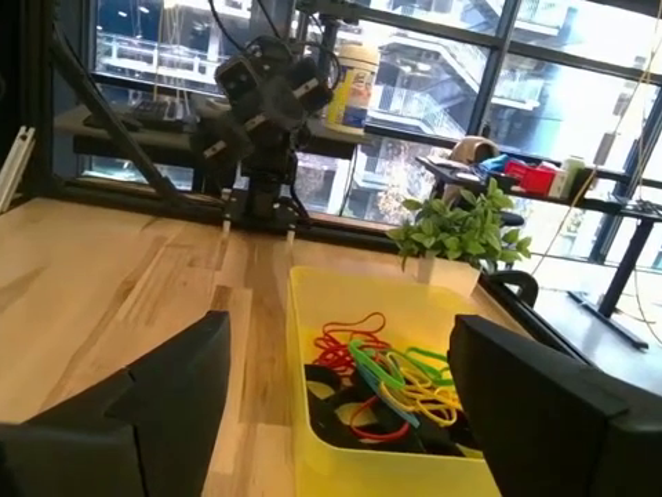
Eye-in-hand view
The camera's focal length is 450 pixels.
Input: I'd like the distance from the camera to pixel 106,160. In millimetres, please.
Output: Approximately 964 mm
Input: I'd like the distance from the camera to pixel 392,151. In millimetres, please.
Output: Approximately 3525 mm
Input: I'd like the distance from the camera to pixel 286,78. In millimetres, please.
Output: Approximately 555 mm
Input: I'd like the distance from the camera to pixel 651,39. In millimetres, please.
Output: Approximately 3611 mm
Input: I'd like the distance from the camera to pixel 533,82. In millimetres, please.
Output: Approximately 3619 mm
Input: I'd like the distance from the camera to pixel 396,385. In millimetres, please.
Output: Approximately 359 mm
